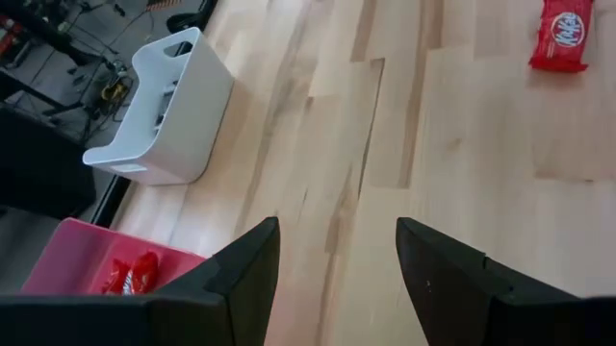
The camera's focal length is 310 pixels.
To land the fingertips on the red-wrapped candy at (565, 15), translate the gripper 20 cm to the right, 9 cm up and 19 cm forward.
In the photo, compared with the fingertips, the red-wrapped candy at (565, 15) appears higher.
